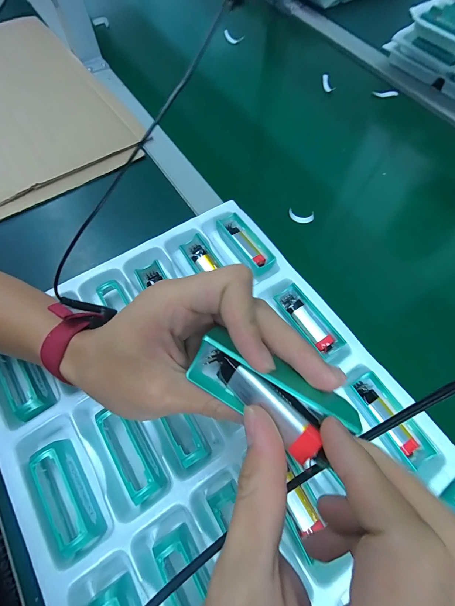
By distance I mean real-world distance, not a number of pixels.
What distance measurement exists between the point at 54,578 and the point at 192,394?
19.4 centimetres

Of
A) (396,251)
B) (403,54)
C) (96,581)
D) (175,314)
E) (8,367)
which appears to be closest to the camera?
(175,314)

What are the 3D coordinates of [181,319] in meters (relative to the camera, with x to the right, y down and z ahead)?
(-0.021, 0.008, 0.136)

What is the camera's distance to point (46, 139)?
0.56m

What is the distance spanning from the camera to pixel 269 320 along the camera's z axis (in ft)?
0.46

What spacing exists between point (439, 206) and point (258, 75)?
643mm

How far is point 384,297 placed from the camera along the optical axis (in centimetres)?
105.6

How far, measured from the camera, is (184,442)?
0.26 meters

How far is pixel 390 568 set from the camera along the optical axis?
7.5 cm

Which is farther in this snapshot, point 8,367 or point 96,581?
point 8,367

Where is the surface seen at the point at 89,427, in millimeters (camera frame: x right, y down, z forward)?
(-123, 112, 262)

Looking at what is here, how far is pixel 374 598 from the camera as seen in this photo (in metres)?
0.07

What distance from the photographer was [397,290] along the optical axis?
1034 millimetres

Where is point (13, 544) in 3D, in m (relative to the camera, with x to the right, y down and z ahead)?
(-0.168, 0.189, 0.229)

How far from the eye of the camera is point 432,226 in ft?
2.99

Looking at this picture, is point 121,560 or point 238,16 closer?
point 121,560

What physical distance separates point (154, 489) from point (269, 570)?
0.18 metres

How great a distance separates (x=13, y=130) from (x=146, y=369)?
2.135 ft

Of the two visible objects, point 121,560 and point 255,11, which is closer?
point 121,560

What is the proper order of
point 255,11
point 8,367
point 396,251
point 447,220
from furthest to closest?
1. point 396,251
2. point 447,220
3. point 255,11
4. point 8,367

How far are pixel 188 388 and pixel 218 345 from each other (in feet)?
0.10

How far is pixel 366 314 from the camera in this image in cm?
109.2

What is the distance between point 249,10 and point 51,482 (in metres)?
0.95
